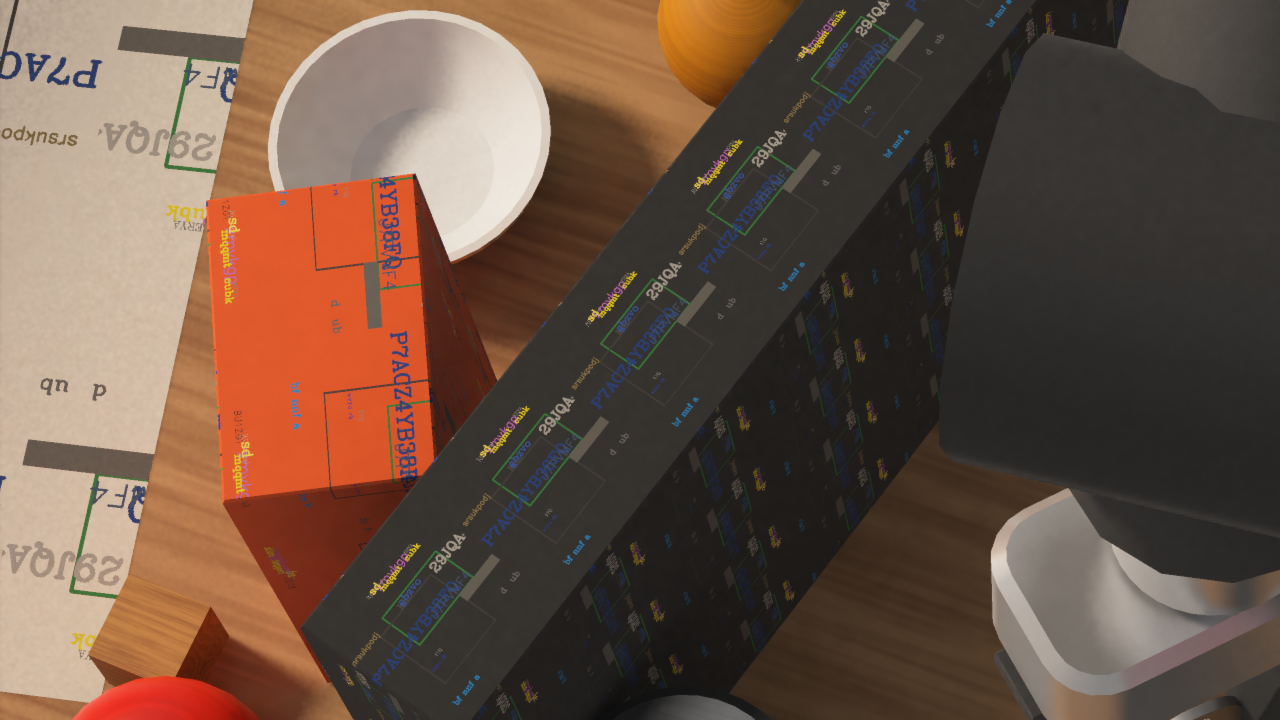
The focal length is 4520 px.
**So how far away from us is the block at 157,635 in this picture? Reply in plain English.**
It's about 144cm away.

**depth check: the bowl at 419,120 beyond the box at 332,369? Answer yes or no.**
yes

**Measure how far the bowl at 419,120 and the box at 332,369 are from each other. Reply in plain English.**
23cm

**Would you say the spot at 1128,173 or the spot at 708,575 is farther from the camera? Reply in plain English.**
The spot at 708,575, by depth.

